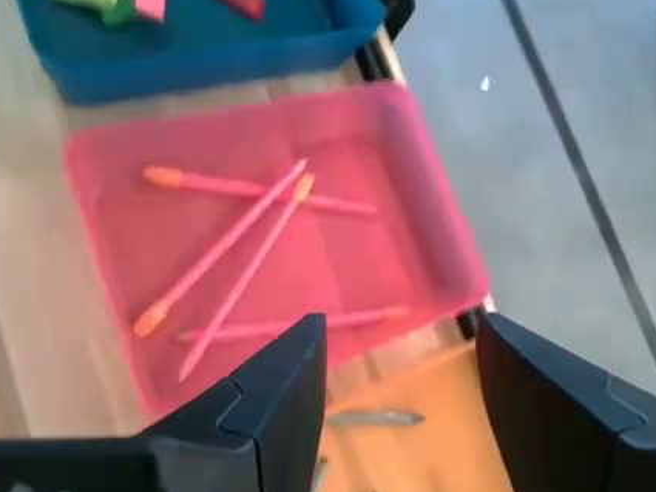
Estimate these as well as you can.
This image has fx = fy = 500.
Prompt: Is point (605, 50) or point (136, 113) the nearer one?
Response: point (136, 113)

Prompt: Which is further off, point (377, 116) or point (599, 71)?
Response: point (599, 71)

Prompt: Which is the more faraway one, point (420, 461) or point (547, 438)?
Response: point (420, 461)

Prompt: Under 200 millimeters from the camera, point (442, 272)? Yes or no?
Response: no

